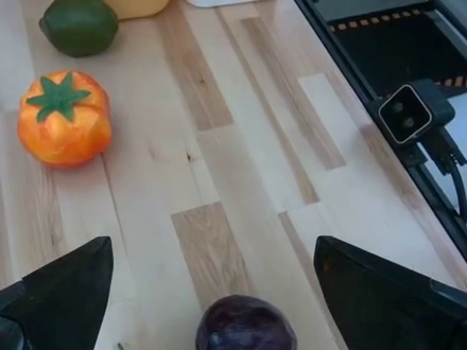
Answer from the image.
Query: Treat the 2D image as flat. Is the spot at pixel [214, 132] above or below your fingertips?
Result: In the 2D image, the spot at pixel [214, 132] is above the fingertips.
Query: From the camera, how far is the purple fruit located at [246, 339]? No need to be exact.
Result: The purple fruit located at [246, 339] sits about 0.20m away.
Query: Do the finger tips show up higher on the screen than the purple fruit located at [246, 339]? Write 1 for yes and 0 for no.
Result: 1.
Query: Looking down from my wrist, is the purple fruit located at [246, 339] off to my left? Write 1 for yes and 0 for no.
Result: 0
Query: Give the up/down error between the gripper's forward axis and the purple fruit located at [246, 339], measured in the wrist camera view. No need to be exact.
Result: Go 0.10m down.
